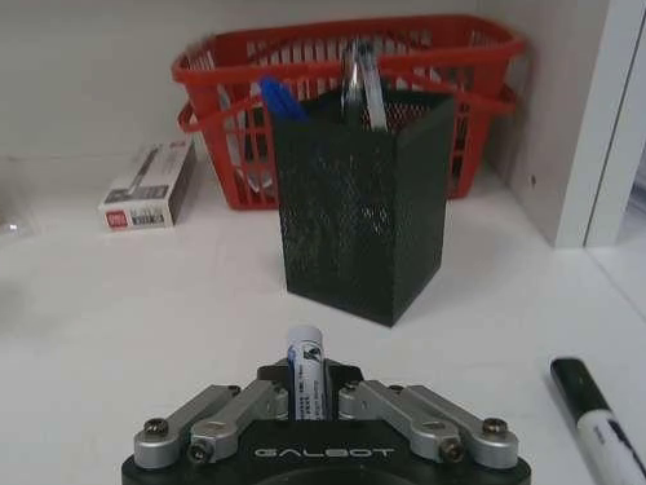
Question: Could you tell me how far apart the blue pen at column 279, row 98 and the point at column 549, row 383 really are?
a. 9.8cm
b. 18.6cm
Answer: b.

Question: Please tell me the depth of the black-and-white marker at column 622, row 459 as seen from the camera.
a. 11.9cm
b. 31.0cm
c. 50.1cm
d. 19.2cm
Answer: d.

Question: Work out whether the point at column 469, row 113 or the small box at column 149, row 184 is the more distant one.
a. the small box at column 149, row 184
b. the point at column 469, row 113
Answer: a.

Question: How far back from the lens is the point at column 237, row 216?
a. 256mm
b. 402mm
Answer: b.

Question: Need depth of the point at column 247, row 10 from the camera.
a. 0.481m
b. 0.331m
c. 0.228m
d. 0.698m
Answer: a.

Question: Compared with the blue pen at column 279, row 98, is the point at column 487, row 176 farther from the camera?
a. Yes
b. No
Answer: a.

